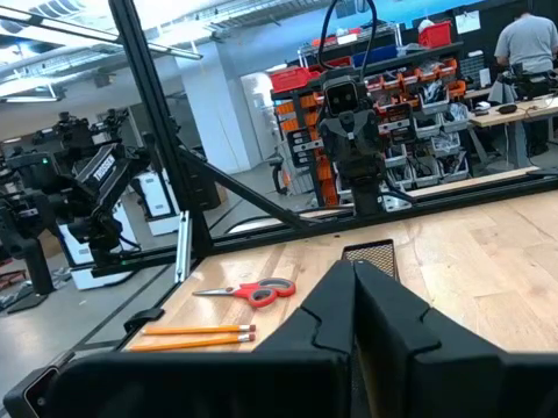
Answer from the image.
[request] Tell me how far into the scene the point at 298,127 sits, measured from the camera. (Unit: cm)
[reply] 273.4 cm
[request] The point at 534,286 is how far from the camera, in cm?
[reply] 39.6 cm
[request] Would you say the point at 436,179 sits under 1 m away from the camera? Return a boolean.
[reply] False
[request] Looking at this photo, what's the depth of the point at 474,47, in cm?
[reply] 345.3 cm
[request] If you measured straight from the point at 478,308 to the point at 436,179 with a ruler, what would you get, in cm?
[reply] 184.1 cm
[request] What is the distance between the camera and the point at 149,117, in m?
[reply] 0.746 m
